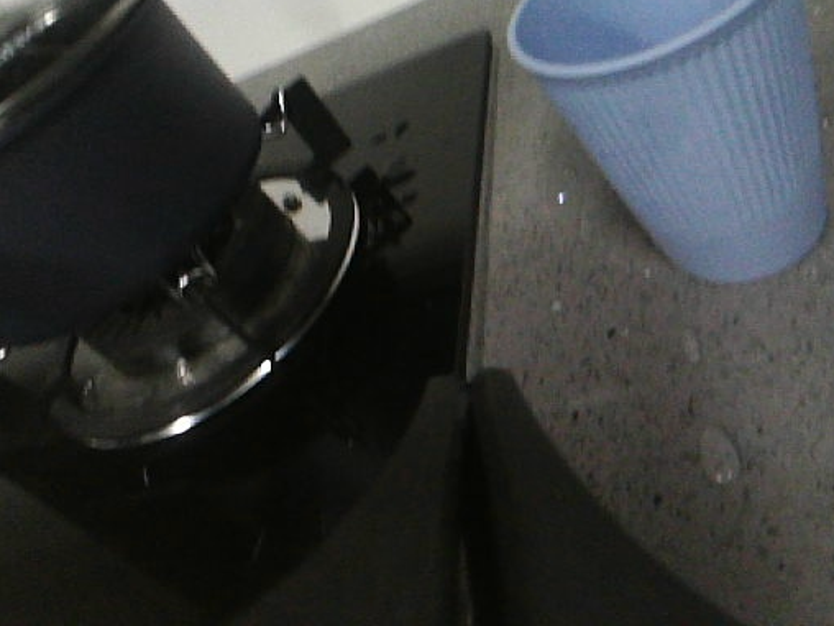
(1) Looking at the gripper, is the light-blue cup off to its left or its right?
Solution: right
(2) Need depth of the light-blue cup from the camera. I need it in cm.
Solution: 20
